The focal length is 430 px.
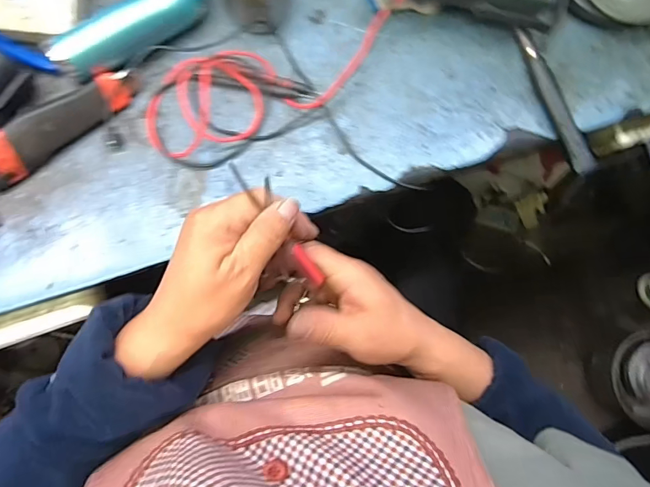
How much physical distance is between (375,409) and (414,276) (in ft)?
1.142

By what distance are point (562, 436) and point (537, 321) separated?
956mm

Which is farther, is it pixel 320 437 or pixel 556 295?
pixel 556 295

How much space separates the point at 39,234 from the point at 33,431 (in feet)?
0.548

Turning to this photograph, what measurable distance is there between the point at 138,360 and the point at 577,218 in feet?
4.256

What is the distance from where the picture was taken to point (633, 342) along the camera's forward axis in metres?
1.058

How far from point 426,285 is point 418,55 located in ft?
1.127

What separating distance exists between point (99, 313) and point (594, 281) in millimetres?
1337

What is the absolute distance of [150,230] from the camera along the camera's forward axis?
38.9 centimetres

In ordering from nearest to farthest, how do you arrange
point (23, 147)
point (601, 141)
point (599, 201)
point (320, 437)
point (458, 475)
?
point (458, 475) < point (320, 437) < point (23, 147) < point (601, 141) < point (599, 201)

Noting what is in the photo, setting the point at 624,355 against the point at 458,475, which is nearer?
the point at 458,475

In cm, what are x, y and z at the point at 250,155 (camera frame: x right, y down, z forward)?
(-7.0, -8.3, 40.4)

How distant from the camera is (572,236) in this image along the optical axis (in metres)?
1.243

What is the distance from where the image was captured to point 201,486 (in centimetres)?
22.6

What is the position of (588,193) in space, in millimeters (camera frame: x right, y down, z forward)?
(782, -149, 1238)

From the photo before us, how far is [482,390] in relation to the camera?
37.0 centimetres

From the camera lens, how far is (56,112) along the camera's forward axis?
1.243ft

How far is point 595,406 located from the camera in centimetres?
115.5

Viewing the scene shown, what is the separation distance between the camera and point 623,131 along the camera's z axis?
1.524 ft

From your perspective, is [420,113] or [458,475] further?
[420,113]

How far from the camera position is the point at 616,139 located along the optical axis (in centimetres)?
46.9

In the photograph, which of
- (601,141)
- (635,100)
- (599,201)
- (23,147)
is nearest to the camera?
(23,147)

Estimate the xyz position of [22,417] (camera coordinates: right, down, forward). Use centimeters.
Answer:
(-21.3, 12.3, 30.8)
